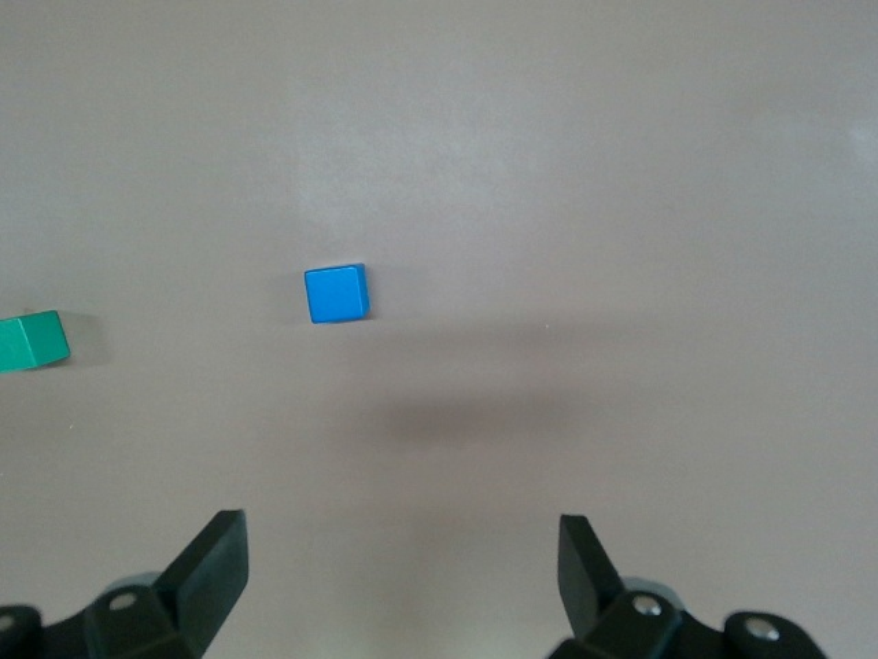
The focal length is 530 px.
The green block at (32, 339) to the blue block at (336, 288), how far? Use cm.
about 30.2 centimeters
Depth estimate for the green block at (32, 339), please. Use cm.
about 50.8 centimeters
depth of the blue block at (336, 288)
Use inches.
about 19.6 inches
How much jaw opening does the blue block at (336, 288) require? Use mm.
about 55 millimeters
